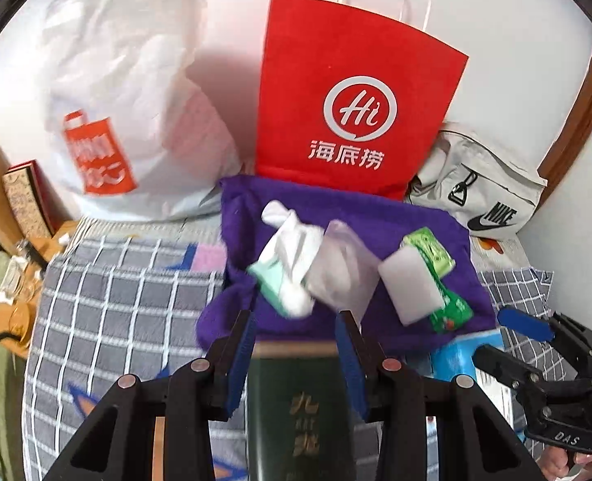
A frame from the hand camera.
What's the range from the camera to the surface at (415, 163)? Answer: It's roughly 31 cm from the lens.
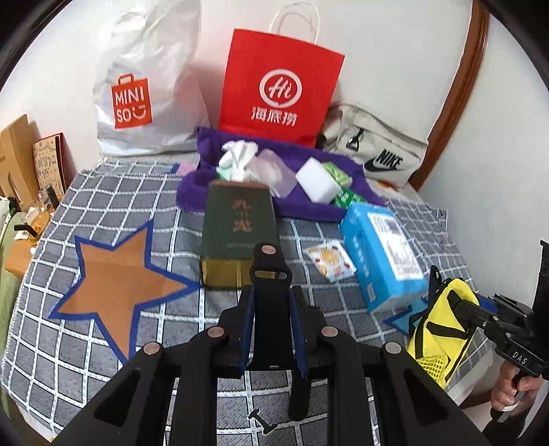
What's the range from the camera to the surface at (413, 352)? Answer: It's roughly 13 cm from the lens.
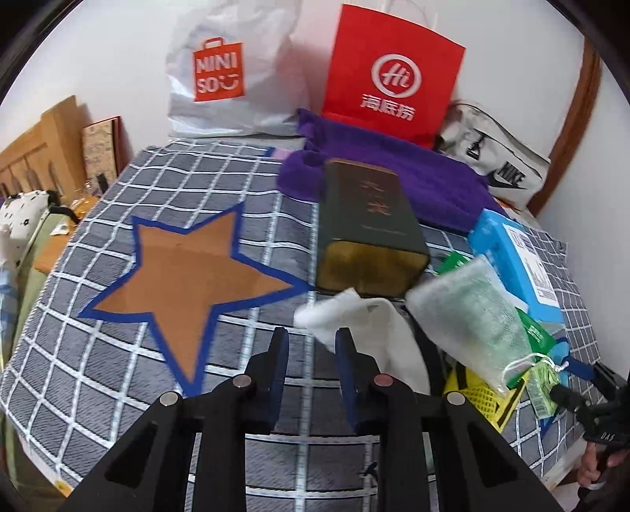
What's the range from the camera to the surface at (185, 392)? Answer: It's roughly 13 cm from the lens.
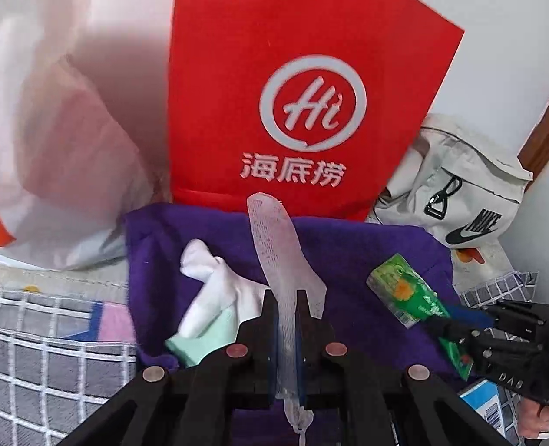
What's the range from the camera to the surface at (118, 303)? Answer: It's roughly 21 cm from the lens.
